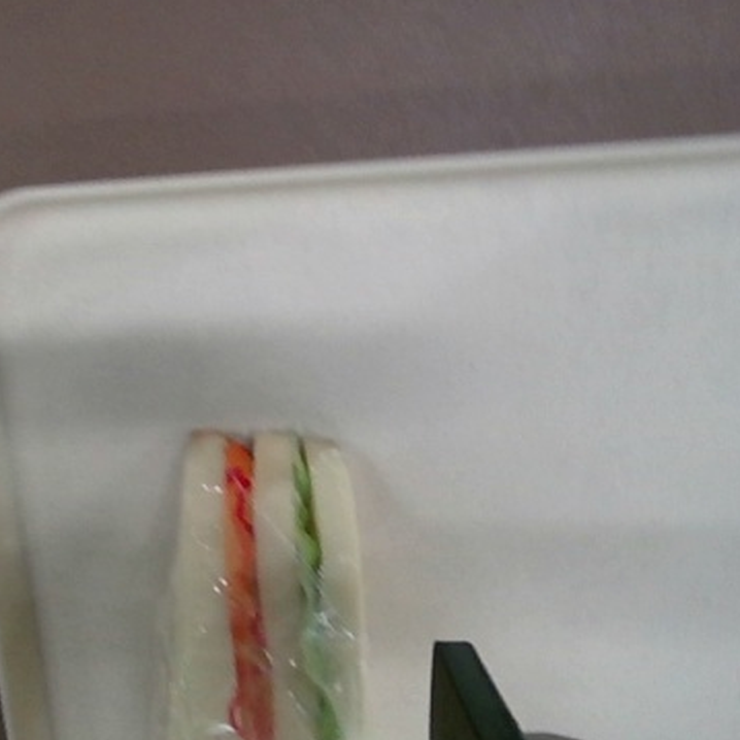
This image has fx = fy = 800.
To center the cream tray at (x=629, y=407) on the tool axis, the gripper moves 12.0 cm right and 3.7 cm up.
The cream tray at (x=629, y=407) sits 14.8 cm from the gripper's fingertips.
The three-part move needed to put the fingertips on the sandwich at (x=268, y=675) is 1.4 cm right, 2.8 cm down and 4.2 cm forward.
